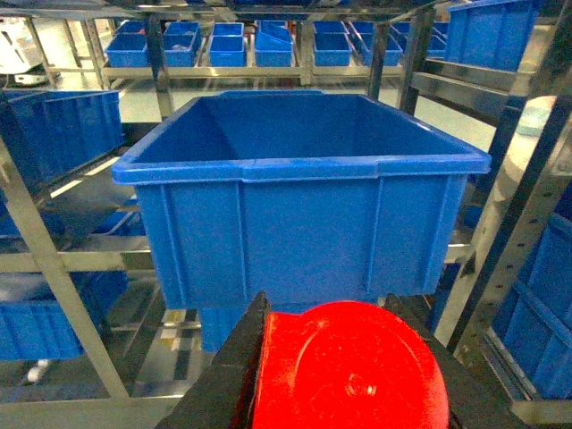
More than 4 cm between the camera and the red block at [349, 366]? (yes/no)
yes
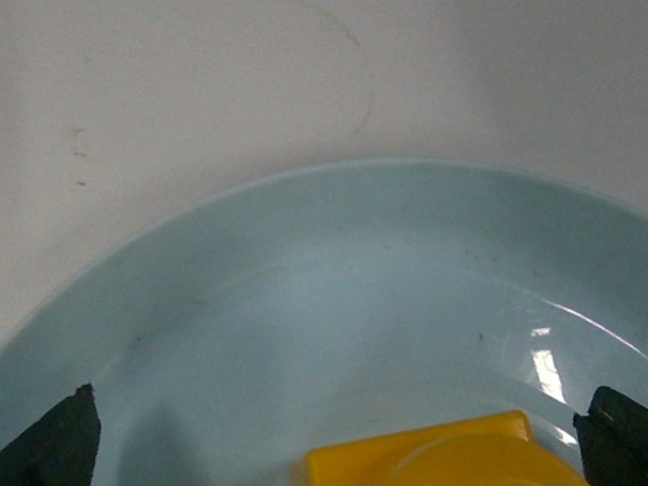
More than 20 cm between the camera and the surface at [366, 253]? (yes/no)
no
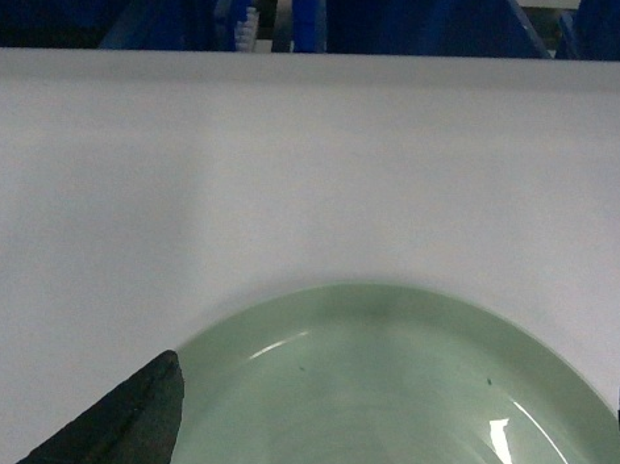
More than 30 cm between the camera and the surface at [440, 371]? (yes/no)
no
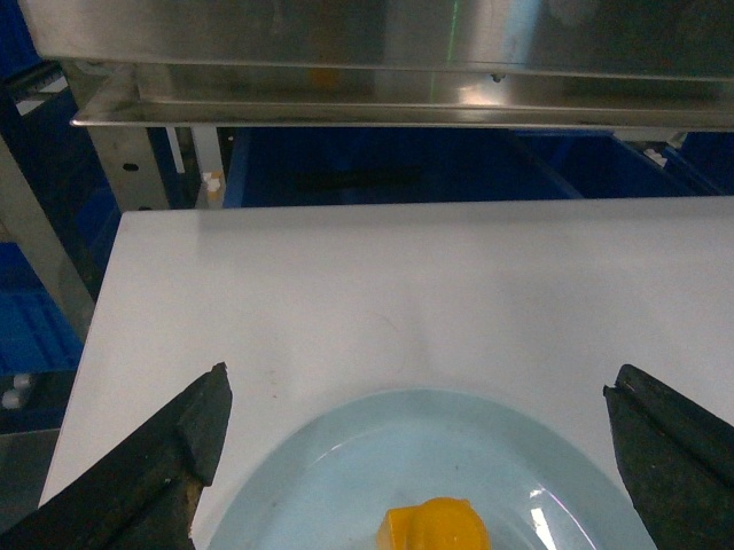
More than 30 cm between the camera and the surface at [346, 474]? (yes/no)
no
